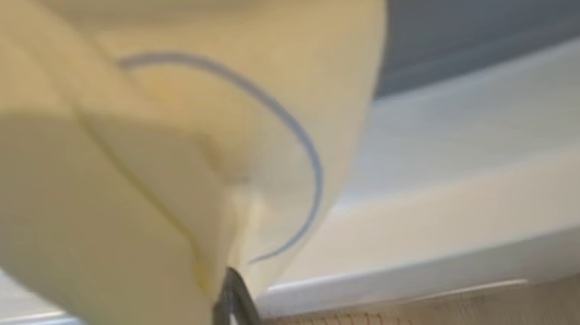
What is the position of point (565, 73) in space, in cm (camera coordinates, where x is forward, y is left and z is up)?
(12.1, -5.6, 1.8)

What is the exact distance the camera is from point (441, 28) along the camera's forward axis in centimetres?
9.5

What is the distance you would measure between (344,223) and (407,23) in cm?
8.9

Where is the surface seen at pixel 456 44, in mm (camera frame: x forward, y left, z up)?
(100, -28, 20)

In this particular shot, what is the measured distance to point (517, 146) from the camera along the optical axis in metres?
0.152

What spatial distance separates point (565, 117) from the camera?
0.141 metres

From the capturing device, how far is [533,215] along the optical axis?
166 mm

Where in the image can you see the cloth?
(97, 39)

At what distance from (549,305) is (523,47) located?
1.387 ft

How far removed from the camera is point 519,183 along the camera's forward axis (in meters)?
0.163

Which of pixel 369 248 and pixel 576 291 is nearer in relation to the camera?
pixel 369 248

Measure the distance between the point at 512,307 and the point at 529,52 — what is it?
0.399 meters

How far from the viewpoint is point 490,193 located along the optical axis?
165 mm

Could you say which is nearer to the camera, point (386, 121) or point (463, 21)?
point (463, 21)

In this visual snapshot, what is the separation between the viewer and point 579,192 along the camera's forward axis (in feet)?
0.532

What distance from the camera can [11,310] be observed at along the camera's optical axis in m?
0.155

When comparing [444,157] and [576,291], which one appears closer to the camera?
[444,157]
